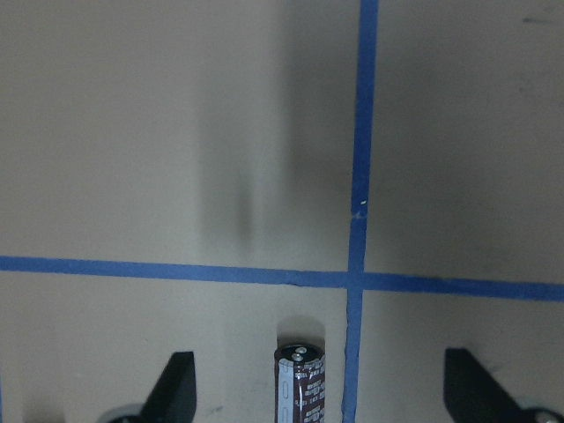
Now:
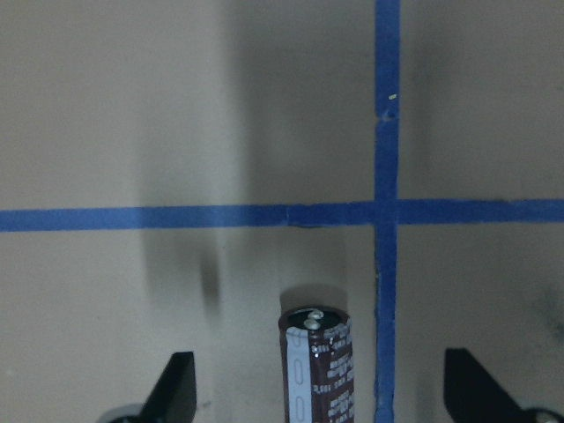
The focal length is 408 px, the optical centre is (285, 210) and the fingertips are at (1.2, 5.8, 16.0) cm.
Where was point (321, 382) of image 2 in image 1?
[301, 398]
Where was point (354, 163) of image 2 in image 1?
[335, 245]
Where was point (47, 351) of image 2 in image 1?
[107, 361]
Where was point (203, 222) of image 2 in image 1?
[227, 278]
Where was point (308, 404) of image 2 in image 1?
[291, 413]
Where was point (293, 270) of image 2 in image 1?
[288, 316]
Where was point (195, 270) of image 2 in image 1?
[219, 311]
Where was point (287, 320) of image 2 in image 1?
[280, 352]
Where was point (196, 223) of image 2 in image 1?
[222, 278]
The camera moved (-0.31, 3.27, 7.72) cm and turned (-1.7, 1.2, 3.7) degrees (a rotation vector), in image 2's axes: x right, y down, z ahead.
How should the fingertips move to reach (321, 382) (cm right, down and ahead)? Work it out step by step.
Match in image 1: (301, 398)
Lens distortion: small, but there's too little parallax to triangulate reliably
Depth ≈ 16.2 cm
Right of the camera = (x − centre x) × depth ÷ focal length = (321 − 285) × 16.2 ÷ 408 = 1.4 cm
Down from the camera = (y − centre y) × depth ÷ focal length = (382 − 210) × 16.2 ÷ 408 = 6.8 cm
From the fingertips = (right, down, depth) − fingertips = (1.4, 6.8, 16.2) − (1.2, 5.8, 16.0) = (0.2, 1.0, 0.2) cm
Would the fingertips close on that exact spot? yes
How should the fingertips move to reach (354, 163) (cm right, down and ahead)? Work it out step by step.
Match in image 1: (335, 245)
Lens distortion: small
Corrected for the turn = (335, 245) rotated by (1.7, -1.2, -3.7) degrees = (328, 230)
Disparity in y = 230 − 163 = 67 px
Pixels from centre = 230 − 210 = 20 px
Depth = (focal length × move down − pixels from centre × move ahead) ÷ disparity = (408 × 3.27 − 20 × 7.72) ÷ 67 = (1334.16 − 154.4) ÷ 67 = 1179.76 ÷ 67 = 17.6 cm
Right of the camera = (x − centre x) × depth ÷ focal length = (354 − 285) × 17.6 ÷ 408 = 3.0 cm
Down from the camera = (y − centre y) × depth ÷ focal length = (163 − 210) × 17.6 ÷ 408 = -2.0 cm
From the fingertips = (right, down, depth) − fingertips = (3.0, -2.0, 17.6) − (1.2, 5.8, 16.0) = (1.8, -7.8, 1.6) cm
Would the fingertips close on that exact spot? no
